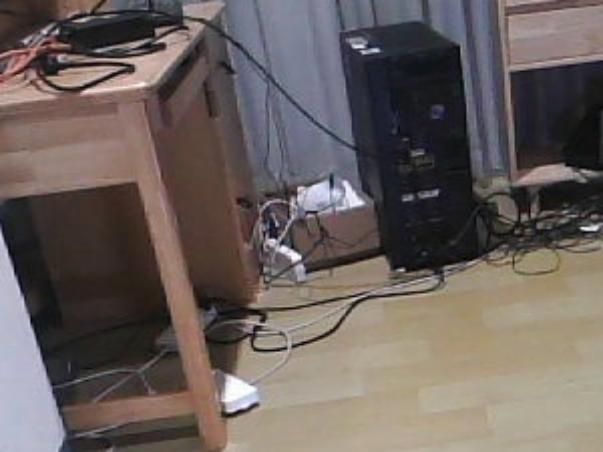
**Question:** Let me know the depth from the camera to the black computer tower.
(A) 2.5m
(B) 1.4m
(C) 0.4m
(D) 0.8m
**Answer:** (A) 2.5m

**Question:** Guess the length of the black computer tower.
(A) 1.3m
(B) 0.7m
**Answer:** (B) 0.7m

